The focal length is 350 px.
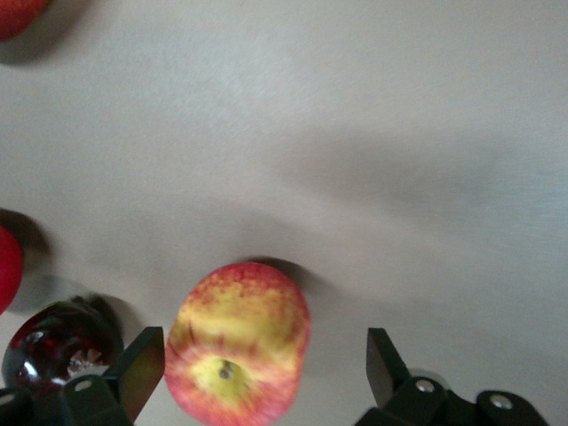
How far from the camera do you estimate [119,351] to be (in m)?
0.20

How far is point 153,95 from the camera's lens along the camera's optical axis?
0.606 feet

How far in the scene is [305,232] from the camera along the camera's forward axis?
0.19 m

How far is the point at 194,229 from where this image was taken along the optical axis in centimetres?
20.1

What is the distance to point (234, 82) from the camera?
17.6 cm

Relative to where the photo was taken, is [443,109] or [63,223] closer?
[443,109]

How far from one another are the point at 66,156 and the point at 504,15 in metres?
0.24

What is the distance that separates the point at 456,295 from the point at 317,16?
160 mm

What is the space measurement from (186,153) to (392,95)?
0.11m

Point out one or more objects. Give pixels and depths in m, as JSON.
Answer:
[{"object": "apple", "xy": [237, 342], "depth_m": 0.141}]

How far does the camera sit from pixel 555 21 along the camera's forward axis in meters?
0.15

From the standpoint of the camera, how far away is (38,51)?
0.19 metres

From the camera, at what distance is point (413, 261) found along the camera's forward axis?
185mm

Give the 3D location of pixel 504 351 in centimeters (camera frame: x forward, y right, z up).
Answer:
(19.0, 12.1, -7.5)

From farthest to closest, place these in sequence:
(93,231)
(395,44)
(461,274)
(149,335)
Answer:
(93,231), (461,274), (395,44), (149,335)

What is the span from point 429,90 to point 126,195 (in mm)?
174

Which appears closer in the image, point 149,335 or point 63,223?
point 149,335

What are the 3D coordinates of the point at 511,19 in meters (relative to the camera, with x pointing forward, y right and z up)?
(0.152, 0.100, 0.088)
